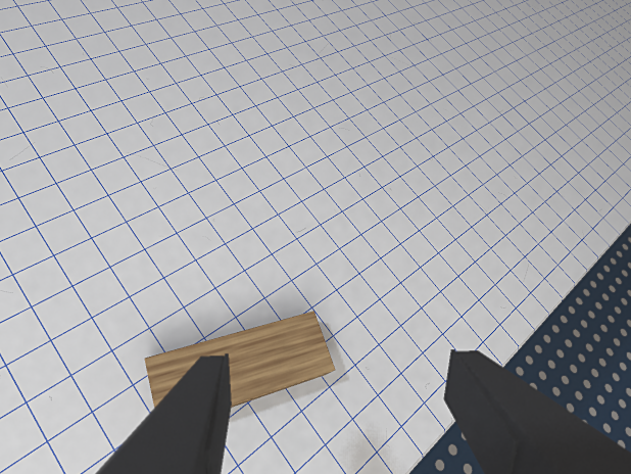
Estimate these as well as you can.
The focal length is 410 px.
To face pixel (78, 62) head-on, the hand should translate 13.7 cm left and 9.1 cm up.
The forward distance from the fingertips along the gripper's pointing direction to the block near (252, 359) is 6.8 cm.
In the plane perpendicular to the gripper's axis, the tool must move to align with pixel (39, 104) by 15.0 cm left and 6.7 cm up.
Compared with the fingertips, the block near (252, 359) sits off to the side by 2.9 cm left.
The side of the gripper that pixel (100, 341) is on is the left.
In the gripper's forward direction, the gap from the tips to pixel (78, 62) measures 18.8 cm.
